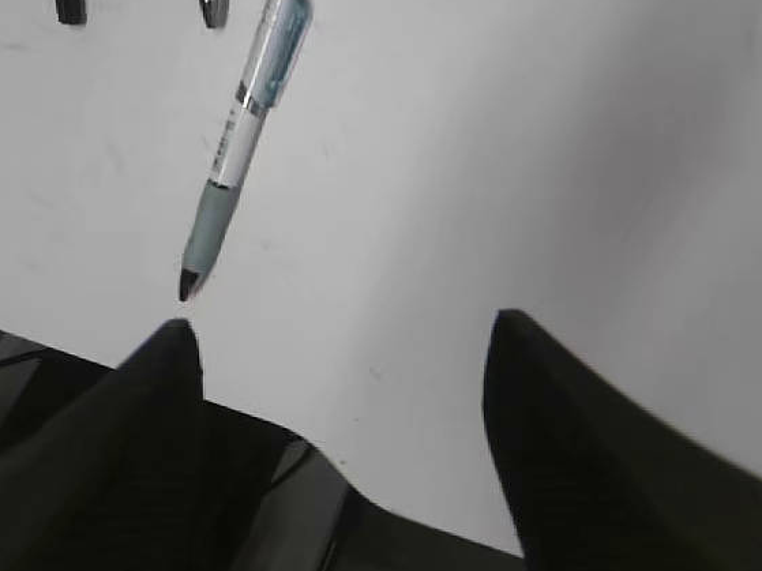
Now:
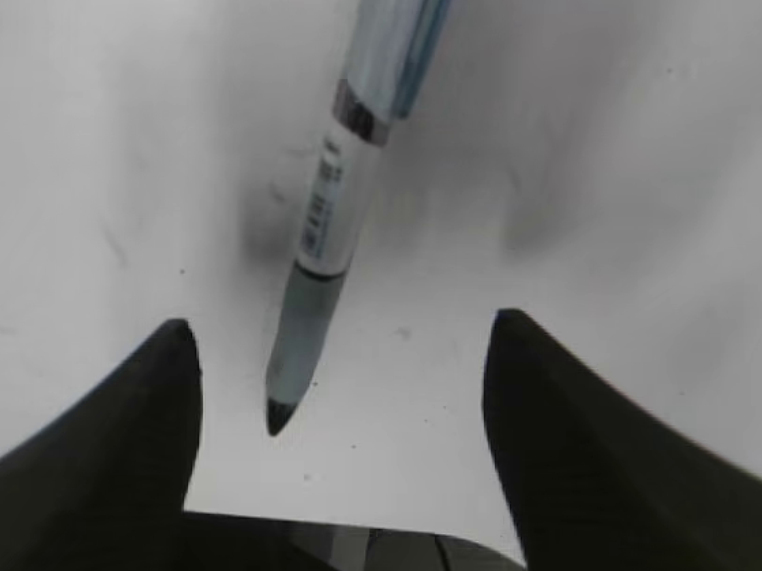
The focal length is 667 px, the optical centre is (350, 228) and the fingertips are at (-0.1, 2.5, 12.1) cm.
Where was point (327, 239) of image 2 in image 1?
[225, 161]
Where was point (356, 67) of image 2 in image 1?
[247, 76]
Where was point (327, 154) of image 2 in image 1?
[230, 116]
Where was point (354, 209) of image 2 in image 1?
[241, 149]
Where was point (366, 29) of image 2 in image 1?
[253, 58]
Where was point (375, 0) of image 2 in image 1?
[257, 45]
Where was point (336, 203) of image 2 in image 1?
[231, 141]
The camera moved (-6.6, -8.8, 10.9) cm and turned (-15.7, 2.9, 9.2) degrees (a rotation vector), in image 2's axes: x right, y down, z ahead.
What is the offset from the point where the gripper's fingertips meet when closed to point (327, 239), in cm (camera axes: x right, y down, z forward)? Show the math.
Match in image 1: (225, 161)
Lens distortion: small
With the camera's turn undone = (225, 161) rotated by (15.7, -2.9, -9.2) degrees = (155, -9)
Parallax in y = -9 - 239 = -248 px
Pixels from centre = -9 - 228 = -237 px
Depth = (focal length · move down - pixels from centre · move ahead) / parallax = (667 · (-8.8) - (-237) · 10.9) / (-248) = (-5869.6 - (-2583.3)) / (-248) = -3286.3 / (-248) = 13.3 cm
Right of the camera = (x - centre x) · depth / focal length = (327 - 350) · 13.3 / 667 = -0.5 cm
Down from the camera = (y - centre y) · depth / focal length = (239 - 228) · 13.3 / 667 = 0.2 cm
Offset = (right, down, depth) - fingertips = (-0.5, 0.2, 13.3) - (-0.1, 2.5, 12.1) = (-0.4, -2.3, 1.2) cm
Would closing now pinch that exact spot? no
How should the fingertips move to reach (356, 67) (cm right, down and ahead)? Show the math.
Match in image 1: (247, 76)
Lens distortion: small
With the camera's turn undone = (247, 76) rotated by (15.7, -2.9, -9.2) degrees = (158, -112)
Parallax in x = 158 - 356 = -198 px
Pixels from centre = 158 - 350 = -192 px
Depth = (focal length · move right - pixels from centre · move ahead) / parallax = (667 · (-6.6) - (-192) · 10.9) / (-198) = (-4402.2 - (-2092.8)) / (-198) = -2309.4 / (-198) = 11.7 cm
Right of the camera = (x - centre x) · depth / focal length = (356 - 350) · 11.7 / 667 = 0.1 cm
Down from the camera = (y - centre y) · depth / focal length = (67 - 228) · 11.7 / 667 = -2.8 cm
Offset = (right, down, depth) - fingertips = (0.1, -2.8, 11.7) - (-0.1, 2.5, 12.1) = (0.2, -5.3, -0.4) cm
Would closing now pinch that exact spot? no
